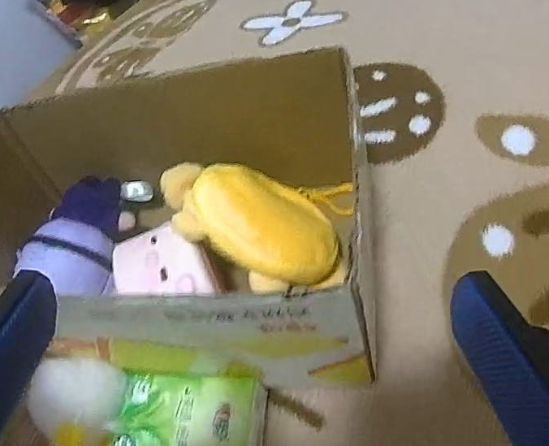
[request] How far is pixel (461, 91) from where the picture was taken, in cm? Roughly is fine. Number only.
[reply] 37
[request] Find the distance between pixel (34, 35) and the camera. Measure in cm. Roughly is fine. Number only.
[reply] 122
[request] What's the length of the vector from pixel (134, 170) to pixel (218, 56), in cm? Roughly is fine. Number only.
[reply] 19
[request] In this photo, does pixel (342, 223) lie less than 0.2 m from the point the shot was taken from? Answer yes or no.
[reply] No.
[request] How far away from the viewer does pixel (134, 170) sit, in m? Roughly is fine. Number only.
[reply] 0.34
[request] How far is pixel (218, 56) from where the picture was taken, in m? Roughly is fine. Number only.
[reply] 0.48
